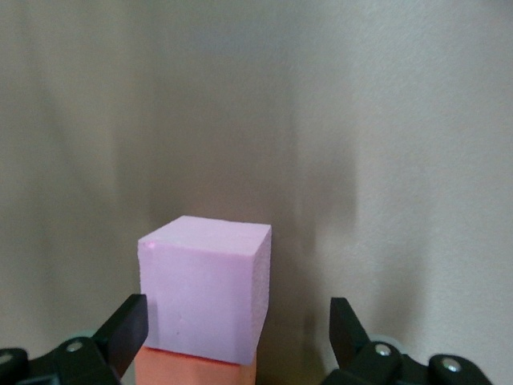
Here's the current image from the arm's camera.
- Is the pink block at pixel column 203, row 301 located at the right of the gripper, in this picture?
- No
